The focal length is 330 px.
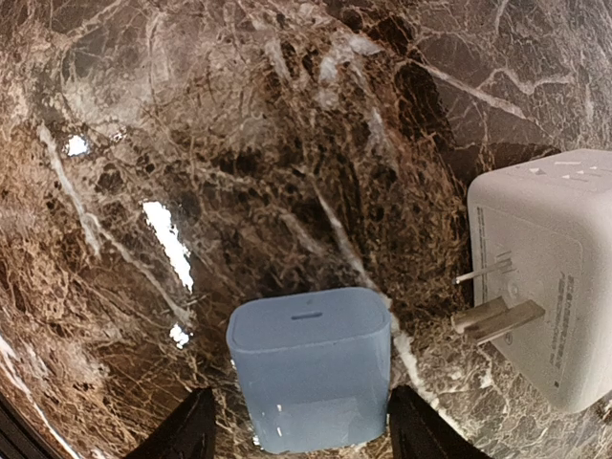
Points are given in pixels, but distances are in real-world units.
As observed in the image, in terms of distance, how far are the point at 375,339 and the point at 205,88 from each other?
0.257 feet

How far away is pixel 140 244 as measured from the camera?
3.60 inches

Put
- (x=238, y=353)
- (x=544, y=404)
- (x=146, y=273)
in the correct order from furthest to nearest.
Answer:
(x=544, y=404) → (x=146, y=273) → (x=238, y=353)

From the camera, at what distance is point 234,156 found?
87 millimetres

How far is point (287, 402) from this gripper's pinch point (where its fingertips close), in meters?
0.020

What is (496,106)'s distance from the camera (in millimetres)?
87

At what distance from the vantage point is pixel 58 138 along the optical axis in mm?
81

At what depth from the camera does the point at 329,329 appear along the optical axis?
76mm

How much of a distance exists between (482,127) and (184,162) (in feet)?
0.297

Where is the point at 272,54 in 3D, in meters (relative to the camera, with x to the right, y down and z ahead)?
(-0.007, -0.048, 0.080)

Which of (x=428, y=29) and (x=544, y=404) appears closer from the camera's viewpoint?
(x=428, y=29)

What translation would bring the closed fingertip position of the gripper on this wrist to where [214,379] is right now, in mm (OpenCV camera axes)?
(-32, -2, 13)

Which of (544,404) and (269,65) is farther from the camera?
(544,404)

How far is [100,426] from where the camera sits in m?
0.111

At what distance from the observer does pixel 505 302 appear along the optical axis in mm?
77

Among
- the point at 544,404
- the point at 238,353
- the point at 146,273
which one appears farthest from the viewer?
the point at 544,404

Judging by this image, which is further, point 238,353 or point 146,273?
point 146,273

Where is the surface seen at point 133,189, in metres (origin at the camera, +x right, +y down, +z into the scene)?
(-0.048, -0.012, 0.087)

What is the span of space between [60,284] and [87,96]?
0.064 meters

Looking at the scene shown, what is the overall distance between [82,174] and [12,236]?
4.2cm

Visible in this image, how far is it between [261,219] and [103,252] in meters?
0.052

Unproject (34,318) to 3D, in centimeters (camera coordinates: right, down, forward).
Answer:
(-10.3, 3.4, 9.6)

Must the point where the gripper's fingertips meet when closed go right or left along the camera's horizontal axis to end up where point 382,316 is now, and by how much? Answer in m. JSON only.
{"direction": "right", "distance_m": 0.019}

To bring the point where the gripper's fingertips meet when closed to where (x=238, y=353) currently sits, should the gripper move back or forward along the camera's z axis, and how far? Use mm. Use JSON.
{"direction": "back", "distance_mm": 20}

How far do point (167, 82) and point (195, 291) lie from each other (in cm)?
6.2

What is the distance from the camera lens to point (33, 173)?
3.26 inches

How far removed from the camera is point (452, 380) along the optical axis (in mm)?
113
